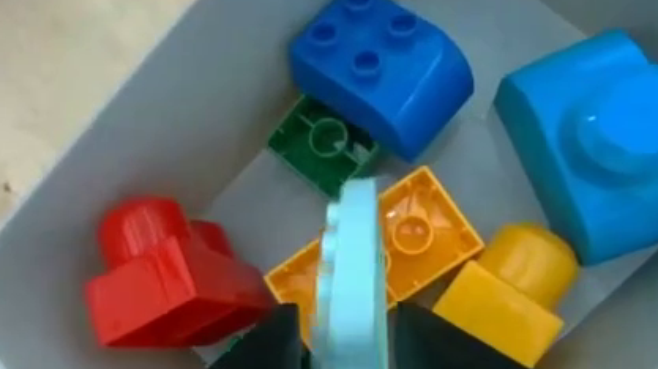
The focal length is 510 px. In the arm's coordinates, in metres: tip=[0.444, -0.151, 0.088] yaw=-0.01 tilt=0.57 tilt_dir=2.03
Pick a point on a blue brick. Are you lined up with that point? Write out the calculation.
Blue brick: pixel (381, 55)
Where the gripper would land: (345, 321)
Gap right in the image ≈ 0.006 m
Gap up in the image ≈ 0.073 m
Image right, in the arm's axes = (cos(yaw), sin(yaw)) = (cos(-0.01), sin(-0.01)) = (1.000, -0.010)
Image up, in the arm's axes = (-sin(yaw), cos(yaw)) = (0.010, 1.000)
Move = gap right × image right + gap up × image up = 0.006 × (1.000, -0.010) + 0.073 × (0.010, 1.000) = (0.007, 0.073) m
Goal = tip + move = (0.444, -0.151) + (0.007, 0.073) = (0.451, -0.078) m
Length of the move = √(0.007² + 0.073²) = 0.073 m
Lined up (within 0.02 m)? 0.073 ≥ 0.02, so no
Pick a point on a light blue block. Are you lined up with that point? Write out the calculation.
Light blue block: pixel (352, 289)
Where the gripper would land: (345, 321)
Gap right in the image ≈ 0.005 m
Gap up in the image ≈ 0.006 m
Image right, in the arm's axes = (cos(yaw), sin(yaw)) = (cos(-0.01), sin(-0.01)) = (1.000, -0.010)
Image up, in the arm's axes = (-sin(yaw), cos(yaw)) = (0.010, 1.000)
Move = gap right × image right + gap up × image up = 0.005 × (1.000, -0.010) + 0.006 × (0.010, 1.000) = (0.005, 0.006) m
Goal = tip + move = (0.444, -0.151) + (0.005, 0.006) = (0.449, -0.145) m
Length of the move = √(0.005² + 0.006²) = 0.008 m
Lined up (within 0.02 m)? 0.008 < 0.02, so yes
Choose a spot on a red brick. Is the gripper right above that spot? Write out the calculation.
Red brick: pixel (164, 289)
Where the gripper would land: (345, 321)
Gap right in the image ≈ -0.048 m
Gap up in the image ≈ 0.008 m
Image right, in the arm's axes = (cos(yaw), sin(yaw)) = (cos(-0.01), sin(-0.01)) = (1.000, -0.010)
Image up, in the arm's axes = (-sin(yaw), cos(yaw)) = (0.010, 1.000)
Move = gap right × image right + gap up × image up = -0.048 × (1.000, -0.010) + 0.008 × (0.010, 1.000) = (-0.048, 0.008) m
Goal = tip + move = (0.444, -0.151) + (-0.048, 0.008) = (0.396, -0.143) m
Length of the move = √((-0.048)² + 0.008²) = 0.049 m
Lined up (within 0.02 m)? 0.049 ≥ 0.02, so no
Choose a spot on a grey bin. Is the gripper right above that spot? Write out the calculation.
Grey bin: pixel (67, 224)
Where the gripper would land: (345, 321)
Gap right in the image ≈ -0.078 m
Gap up in the image ≈ 0.025 m
Image right, in the arm's axes = (cos(yaw), sin(yaw)) = (cos(-0.01), sin(-0.01)) = (1.000, -0.010)
Image up, in the arm's axes = (-sin(yaw), cos(yaw)) = (0.010, 1.000)
Move = gap right × image right + gap up × image up = -0.078 × (1.000, -0.010) + 0.025 × (0.010, 1.000) = (-0.078, 0.026) m
Goal = tip + move = (0.444, -0.151) + (-0.078, 0.026) = (0.366, -0.125) m
Length of the move = √((-0.078)² + 0.026²) = 0.082 m
Lined up (within 0.02 m)? 0.082 ≥ 0.02, so no
